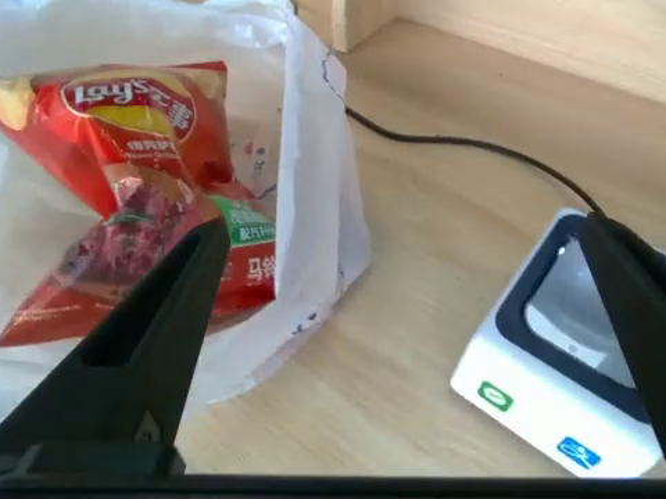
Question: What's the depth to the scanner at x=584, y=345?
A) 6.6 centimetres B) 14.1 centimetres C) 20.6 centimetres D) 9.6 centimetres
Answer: C)

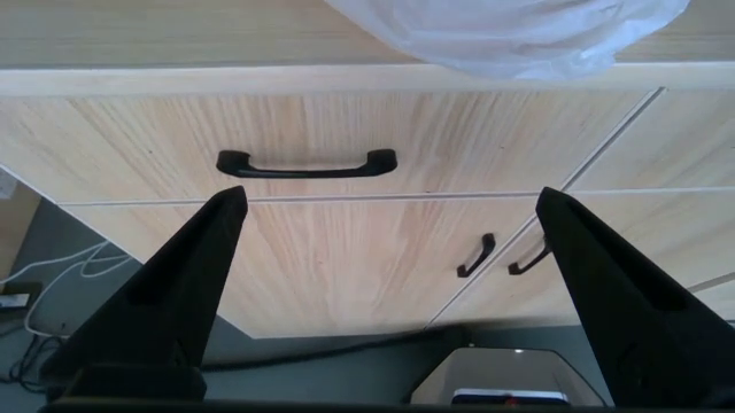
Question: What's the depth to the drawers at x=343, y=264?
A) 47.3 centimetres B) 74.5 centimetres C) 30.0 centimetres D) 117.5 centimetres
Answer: A)

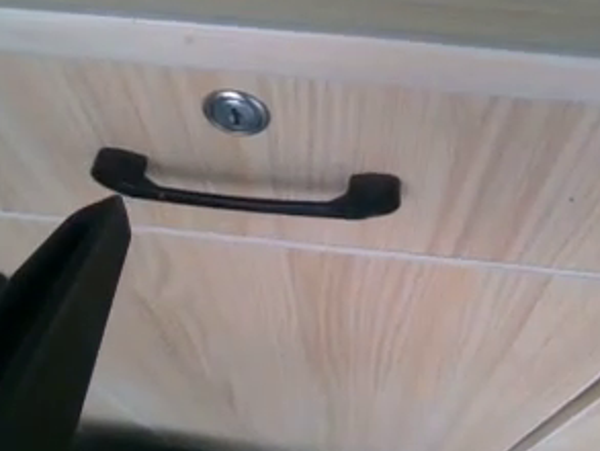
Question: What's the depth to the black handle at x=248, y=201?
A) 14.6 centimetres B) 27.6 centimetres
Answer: B)

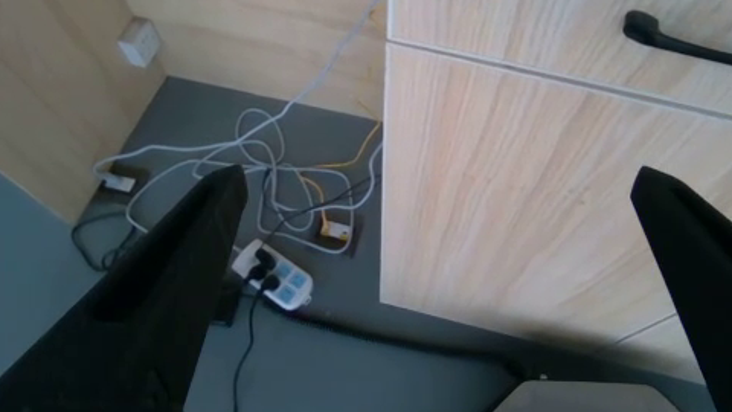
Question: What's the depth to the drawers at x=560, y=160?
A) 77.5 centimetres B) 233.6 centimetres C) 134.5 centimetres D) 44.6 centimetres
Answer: D)

